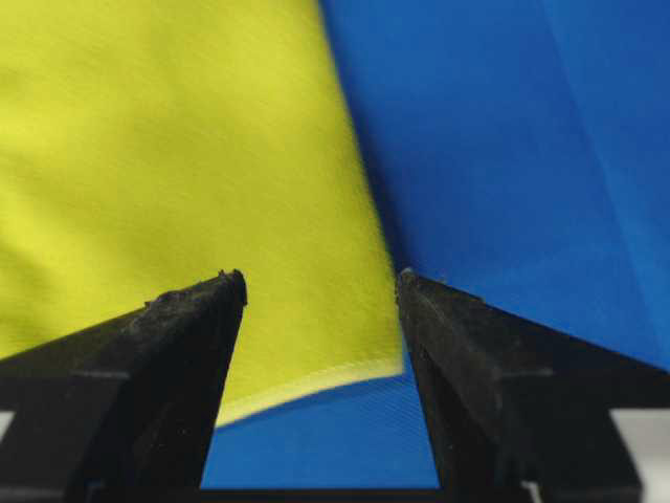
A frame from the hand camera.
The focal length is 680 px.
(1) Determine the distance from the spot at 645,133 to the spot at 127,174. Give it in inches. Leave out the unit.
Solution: 7.8
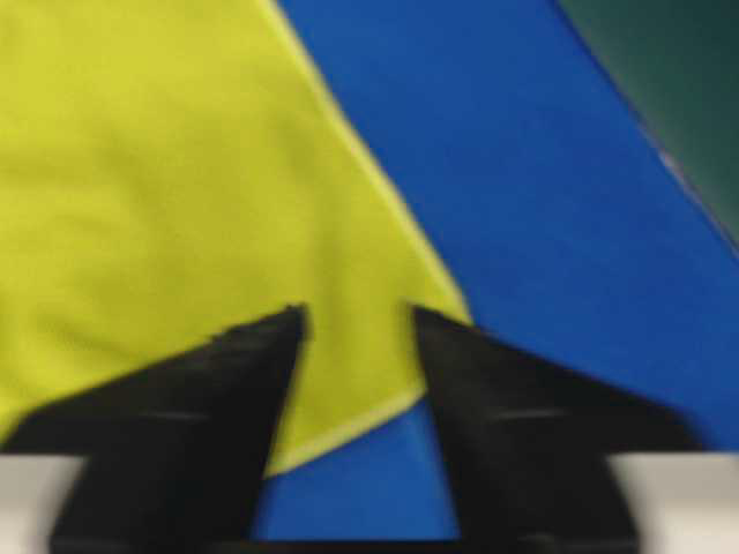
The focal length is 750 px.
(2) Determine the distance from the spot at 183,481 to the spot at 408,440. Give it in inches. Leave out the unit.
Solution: 9.3
